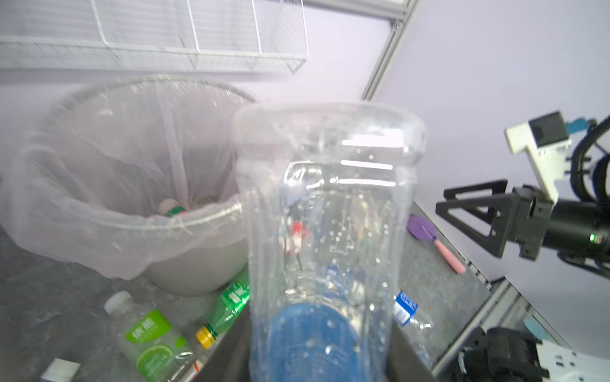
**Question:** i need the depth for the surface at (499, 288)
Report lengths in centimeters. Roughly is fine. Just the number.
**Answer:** 61

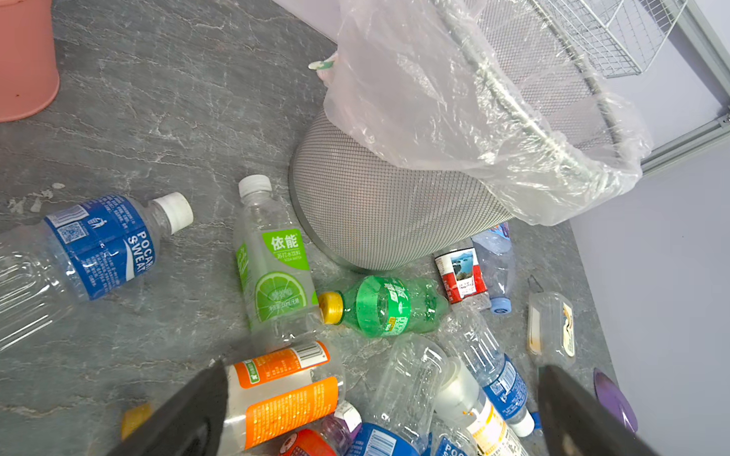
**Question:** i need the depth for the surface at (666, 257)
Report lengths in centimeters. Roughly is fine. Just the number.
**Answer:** 73

